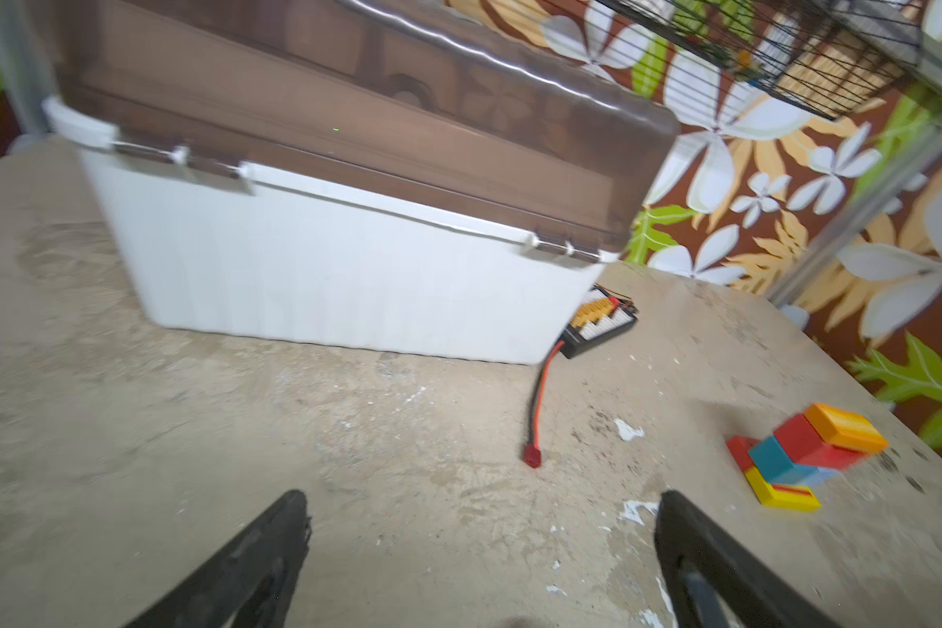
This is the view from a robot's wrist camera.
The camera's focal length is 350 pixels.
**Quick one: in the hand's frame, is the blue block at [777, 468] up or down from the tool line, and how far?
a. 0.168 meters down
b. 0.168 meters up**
a

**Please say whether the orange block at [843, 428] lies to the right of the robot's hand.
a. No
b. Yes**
b

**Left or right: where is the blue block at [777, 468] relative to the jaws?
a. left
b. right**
b

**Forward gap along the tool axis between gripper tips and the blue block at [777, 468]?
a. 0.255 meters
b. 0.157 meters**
b

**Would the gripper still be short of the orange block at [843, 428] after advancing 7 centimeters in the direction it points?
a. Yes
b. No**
a

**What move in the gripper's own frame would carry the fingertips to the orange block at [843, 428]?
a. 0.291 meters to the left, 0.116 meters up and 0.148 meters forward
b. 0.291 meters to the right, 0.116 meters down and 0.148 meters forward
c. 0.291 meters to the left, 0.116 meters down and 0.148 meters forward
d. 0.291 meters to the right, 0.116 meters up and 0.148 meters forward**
b

